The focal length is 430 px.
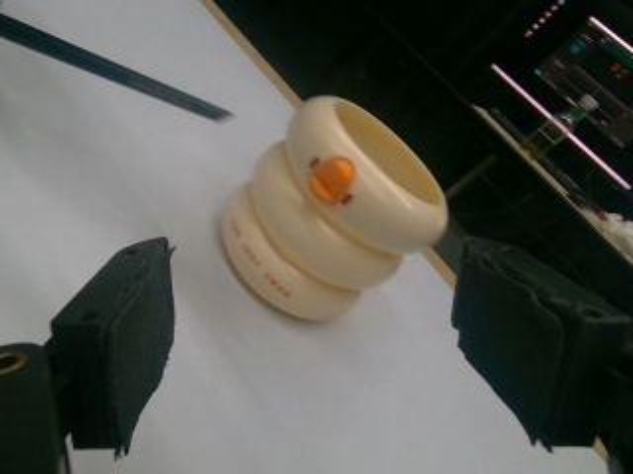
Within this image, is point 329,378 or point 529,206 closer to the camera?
point 329,378

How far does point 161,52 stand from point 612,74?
61.06 inches

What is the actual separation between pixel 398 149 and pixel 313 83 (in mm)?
1405

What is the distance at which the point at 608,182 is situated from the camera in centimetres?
147.8

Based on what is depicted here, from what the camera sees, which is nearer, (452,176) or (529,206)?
(529,206)

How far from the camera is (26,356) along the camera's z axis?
57 millimetres

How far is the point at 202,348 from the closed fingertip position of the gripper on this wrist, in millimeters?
107

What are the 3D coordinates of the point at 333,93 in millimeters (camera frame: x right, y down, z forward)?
(58, -520, 1568)

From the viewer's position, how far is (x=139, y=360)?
73 millimetres

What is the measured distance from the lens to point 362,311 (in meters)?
0.31

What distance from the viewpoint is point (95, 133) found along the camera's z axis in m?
0.24

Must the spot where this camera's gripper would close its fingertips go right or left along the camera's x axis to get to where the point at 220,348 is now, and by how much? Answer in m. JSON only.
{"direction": "left", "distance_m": 0.044}

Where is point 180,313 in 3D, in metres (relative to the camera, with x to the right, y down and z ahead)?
(-0.065, 0.036, 0.200)

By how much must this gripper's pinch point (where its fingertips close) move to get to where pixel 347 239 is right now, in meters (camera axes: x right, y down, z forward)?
(0.016, -0.005, 0.101)

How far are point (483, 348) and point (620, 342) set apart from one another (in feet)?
0.08

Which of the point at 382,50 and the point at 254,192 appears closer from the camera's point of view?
the point at 254,192

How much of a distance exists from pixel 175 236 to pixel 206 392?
8.8 centimetres

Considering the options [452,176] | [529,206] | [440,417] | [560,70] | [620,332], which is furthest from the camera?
[452,176]

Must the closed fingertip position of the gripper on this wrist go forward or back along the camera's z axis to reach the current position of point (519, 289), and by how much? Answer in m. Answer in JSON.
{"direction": "back", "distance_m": 0.033}

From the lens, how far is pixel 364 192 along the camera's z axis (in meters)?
0.20

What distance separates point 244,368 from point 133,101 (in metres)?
0.20

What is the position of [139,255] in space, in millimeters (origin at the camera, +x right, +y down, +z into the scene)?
(-35, 4, 83)

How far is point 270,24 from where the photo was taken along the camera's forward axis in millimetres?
1568

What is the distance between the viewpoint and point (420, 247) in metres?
0.23

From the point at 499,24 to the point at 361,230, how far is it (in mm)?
2020

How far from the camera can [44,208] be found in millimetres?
184

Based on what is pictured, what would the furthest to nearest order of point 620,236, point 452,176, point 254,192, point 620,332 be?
1. point 452,176
2. point 620,236
3. point 254,192
4. point 620,332
